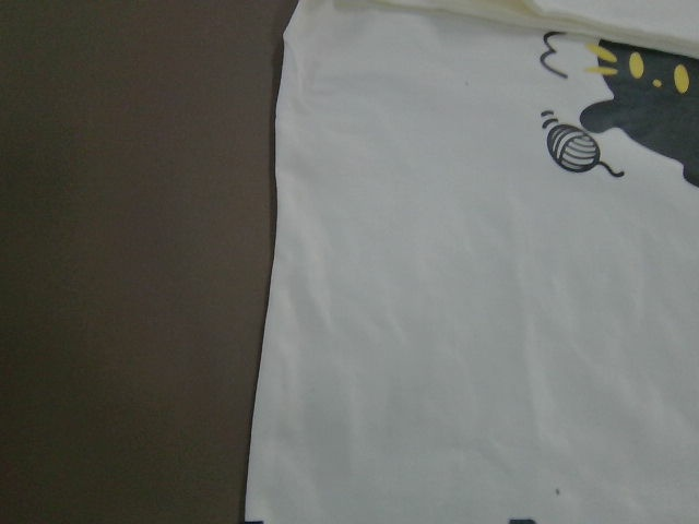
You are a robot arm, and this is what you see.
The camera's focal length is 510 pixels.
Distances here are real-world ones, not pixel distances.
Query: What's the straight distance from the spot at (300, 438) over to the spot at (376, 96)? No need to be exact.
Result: around 170 millimeters
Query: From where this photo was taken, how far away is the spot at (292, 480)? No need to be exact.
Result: around 207 millimeters
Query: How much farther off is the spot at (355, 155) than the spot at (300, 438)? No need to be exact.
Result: around 38 millimeters
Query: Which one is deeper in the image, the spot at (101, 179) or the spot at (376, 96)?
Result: the spot at (376, 96)
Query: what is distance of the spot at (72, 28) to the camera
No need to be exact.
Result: around 244 millimeters
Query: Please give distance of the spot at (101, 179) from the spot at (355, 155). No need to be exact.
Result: around 117 millimeters
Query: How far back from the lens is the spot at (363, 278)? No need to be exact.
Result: around 235 millimeters
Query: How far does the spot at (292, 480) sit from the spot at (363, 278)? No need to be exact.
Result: around 91 millimeters
